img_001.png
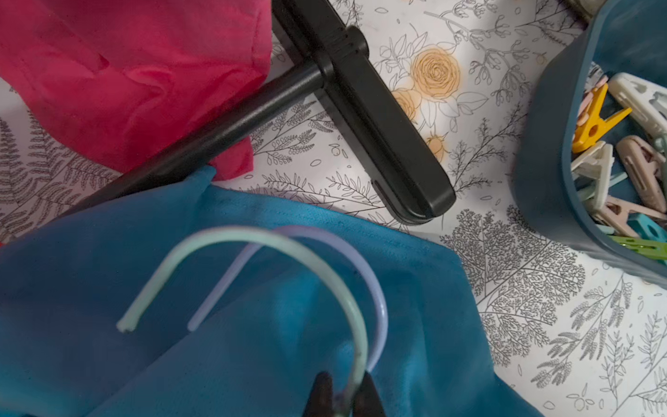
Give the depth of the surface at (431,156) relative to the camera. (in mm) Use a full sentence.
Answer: The range from the camera to the surface at (431,156) is 192 mm.
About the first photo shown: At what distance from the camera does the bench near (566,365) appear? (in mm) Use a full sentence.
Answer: The estimated depth of the bench near (566,365) from the camera is 229 mm.
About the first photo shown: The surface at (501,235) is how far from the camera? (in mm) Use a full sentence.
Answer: Judging by eye, the surface at (501,235) is 233 mm from the camera.
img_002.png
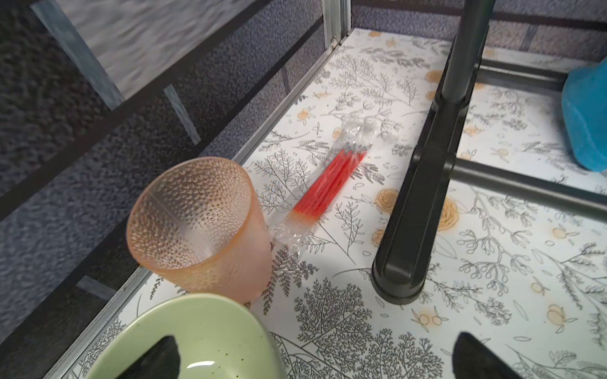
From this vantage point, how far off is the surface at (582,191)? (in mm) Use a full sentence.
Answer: The camera is separated from the surface at (582,191) by 208 mm.
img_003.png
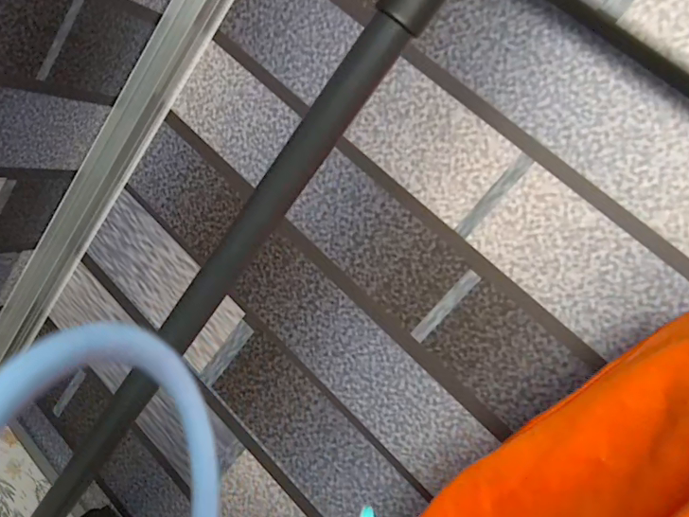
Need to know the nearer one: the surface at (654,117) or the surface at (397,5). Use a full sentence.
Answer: Between the surface at (654,117) and the surface at (397,5), the one that comes first in depth is the surface at (397,5).
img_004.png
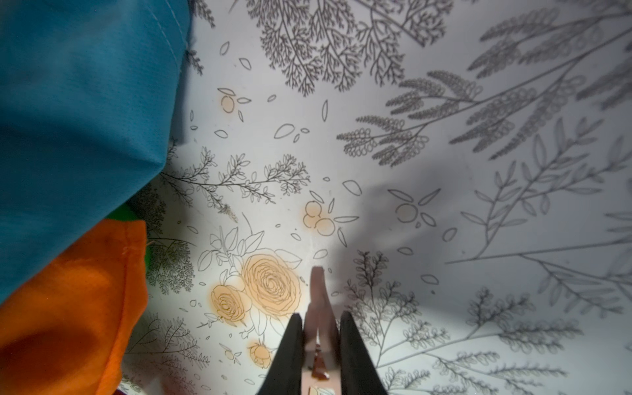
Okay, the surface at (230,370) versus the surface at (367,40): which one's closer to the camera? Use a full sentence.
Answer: Of the surface at (230,370) and the surface at (367,40), the camera is closer to the surface at (367,40).
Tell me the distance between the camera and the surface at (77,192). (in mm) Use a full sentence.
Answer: The distance between the lens and the surface at (77,192) is 79 mm.
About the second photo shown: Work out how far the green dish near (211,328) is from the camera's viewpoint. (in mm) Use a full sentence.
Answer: Along the camera's viewing axis, the green dish near (211,328) is 188 mm out.
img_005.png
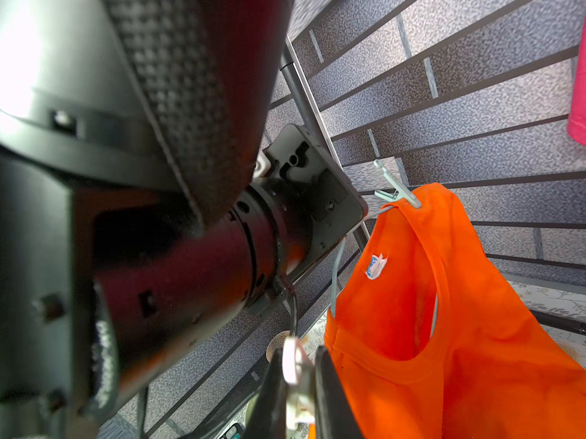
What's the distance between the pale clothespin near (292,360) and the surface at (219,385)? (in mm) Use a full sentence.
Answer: A straight line from the pale clothespin near (292,360) to the surface at (219,385) would be 660 mm long.
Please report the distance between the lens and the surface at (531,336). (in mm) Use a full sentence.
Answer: Looking through the camera, the surface at (531,336) is about 266 mm away.
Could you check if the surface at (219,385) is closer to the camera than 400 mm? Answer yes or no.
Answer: No.
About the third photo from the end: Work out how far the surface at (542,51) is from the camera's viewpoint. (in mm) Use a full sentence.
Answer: The picture puts the surface at (542,51) at a depth of 534 mm.
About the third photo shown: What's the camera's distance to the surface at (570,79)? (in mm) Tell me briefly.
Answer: The surface at (570,79) is at a depth of 531 mm.
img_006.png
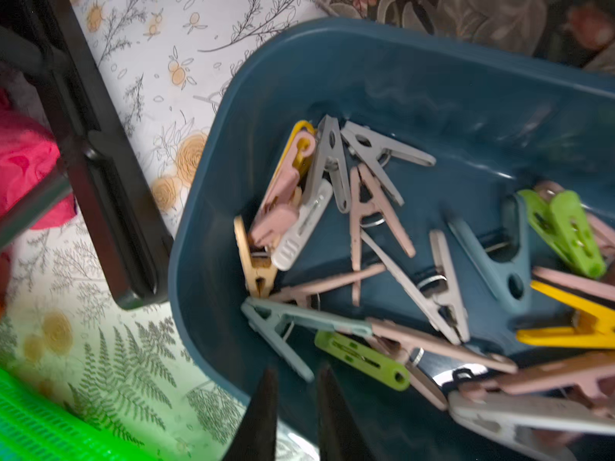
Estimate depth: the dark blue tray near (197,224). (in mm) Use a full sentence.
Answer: The distance between the camera and the dark blue tray near (197,224) comes out to 130 mm.
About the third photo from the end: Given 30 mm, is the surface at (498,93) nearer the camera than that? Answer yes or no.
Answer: No.
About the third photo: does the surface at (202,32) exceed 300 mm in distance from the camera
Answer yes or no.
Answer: Yes.
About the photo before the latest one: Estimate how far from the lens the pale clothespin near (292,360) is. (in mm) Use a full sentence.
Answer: Relative to the camera, the pale clothespin near (292,360) sits at a depth of 80 mm.
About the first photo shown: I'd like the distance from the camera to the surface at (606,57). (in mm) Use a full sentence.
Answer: The surface at (606,57) appears at a camera distance of 235 mm.
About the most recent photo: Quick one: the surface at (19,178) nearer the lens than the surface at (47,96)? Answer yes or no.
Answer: No.
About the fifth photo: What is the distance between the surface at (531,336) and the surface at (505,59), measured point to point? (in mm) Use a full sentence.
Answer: As the crow flies, the surface at (531,336) to the surface at (505,59) is 387 mm.
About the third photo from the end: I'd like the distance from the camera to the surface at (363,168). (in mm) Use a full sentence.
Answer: The distance from the camera to the surface at (363,168) is 92 mm.
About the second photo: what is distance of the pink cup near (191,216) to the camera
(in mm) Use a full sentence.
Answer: In camera coordinates, the pink cup near (191,216) has a depth of 215 mm.
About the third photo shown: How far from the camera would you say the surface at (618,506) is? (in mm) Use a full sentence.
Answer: The picture puts the surface at (618,506) at a depth of 432 mm.
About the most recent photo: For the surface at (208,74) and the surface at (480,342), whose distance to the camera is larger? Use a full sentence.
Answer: Between the surface at (480,342) and the surface at (208,74), the one that lies farther from the camera is the surface at (208,74).
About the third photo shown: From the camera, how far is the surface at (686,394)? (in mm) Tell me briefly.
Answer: The depth at the surface at (686,394) is 432 mm.
